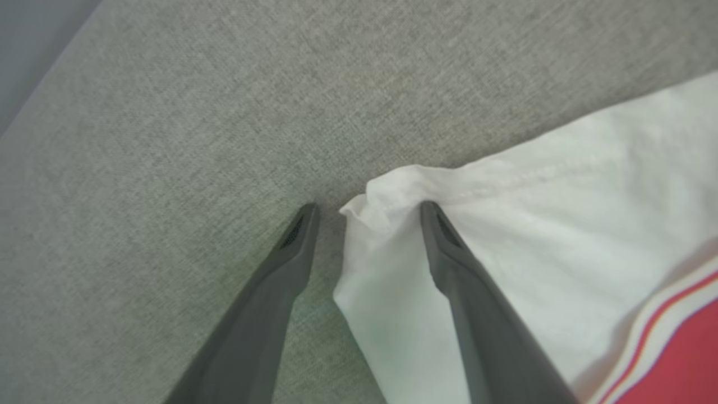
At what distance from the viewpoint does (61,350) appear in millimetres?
116

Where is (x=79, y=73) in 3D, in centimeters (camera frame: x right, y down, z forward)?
(-10.6, -4.6, 9.8)

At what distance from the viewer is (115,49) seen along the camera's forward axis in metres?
0.097

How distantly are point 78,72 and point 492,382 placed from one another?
6.48 inches

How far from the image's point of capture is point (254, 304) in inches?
2.61

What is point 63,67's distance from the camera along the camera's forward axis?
9.7 centimetres

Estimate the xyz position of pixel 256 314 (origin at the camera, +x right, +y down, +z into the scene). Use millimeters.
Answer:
(-25, 29, 66)

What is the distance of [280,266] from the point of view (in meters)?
0.077

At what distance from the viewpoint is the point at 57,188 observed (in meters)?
0.105

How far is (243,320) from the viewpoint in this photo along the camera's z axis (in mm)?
62

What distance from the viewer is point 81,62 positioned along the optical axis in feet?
0.319

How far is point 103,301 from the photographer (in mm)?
110

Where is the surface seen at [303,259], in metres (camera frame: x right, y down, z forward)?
(-0.017, 0.020, 0.085)
